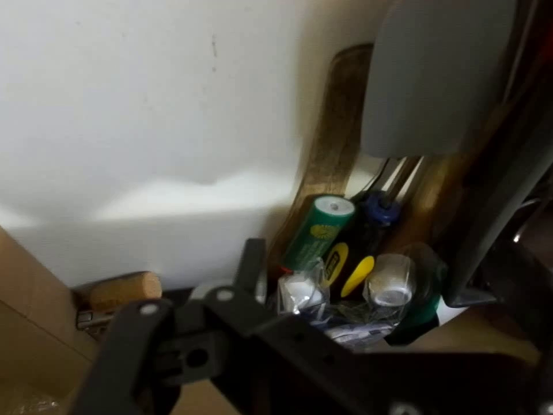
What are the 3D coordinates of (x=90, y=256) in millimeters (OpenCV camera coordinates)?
(-120, 32, 279)

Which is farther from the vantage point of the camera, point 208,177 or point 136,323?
point 208,177

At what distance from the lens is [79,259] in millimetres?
281

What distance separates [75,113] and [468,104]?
0.159m

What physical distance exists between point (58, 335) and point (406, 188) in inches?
9.56

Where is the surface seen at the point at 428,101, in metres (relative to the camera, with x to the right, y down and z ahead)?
(0.060, -0.042, 0.165)

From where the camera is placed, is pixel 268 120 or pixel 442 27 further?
pixel 268 120

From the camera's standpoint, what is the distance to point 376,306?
0.885 feet

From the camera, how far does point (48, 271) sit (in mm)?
289

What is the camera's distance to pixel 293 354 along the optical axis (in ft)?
0.279

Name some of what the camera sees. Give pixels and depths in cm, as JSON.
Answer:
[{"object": "green tube", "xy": [318, 230], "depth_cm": 24.0}]

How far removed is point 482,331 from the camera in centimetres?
34.5

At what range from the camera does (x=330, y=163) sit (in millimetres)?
212

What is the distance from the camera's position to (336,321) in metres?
0.265

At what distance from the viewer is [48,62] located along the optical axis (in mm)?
156

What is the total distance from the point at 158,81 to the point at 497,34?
12.4 cm

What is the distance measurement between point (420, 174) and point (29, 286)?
0.774ft

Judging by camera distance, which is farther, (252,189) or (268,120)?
(252,189)
